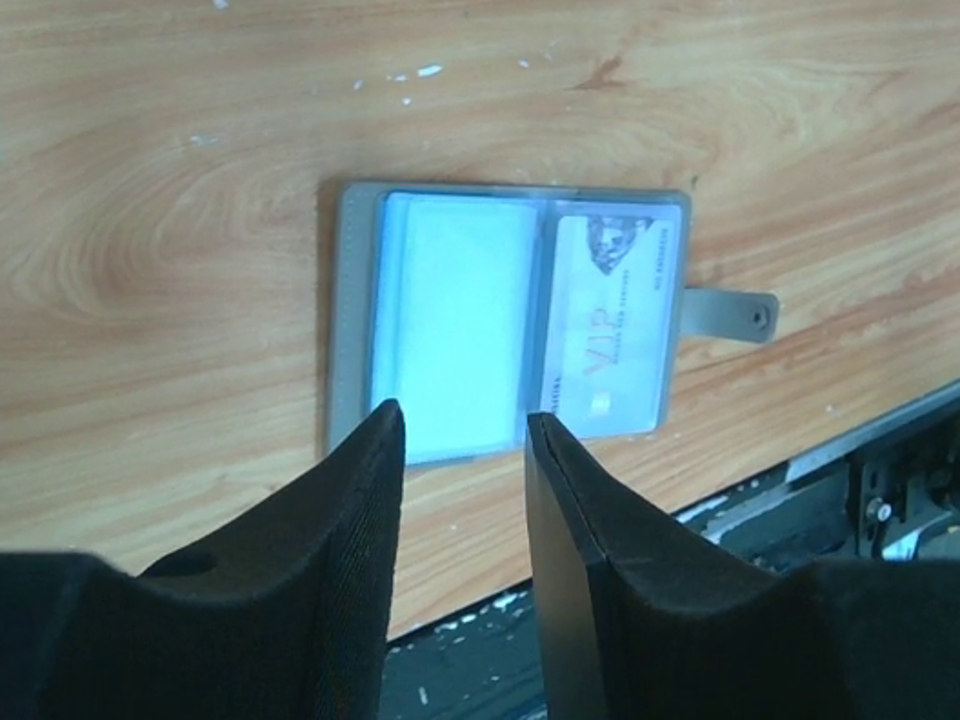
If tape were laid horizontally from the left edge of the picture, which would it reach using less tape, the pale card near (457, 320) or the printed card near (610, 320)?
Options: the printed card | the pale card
the pale card
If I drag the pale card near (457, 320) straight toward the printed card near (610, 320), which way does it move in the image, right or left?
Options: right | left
right
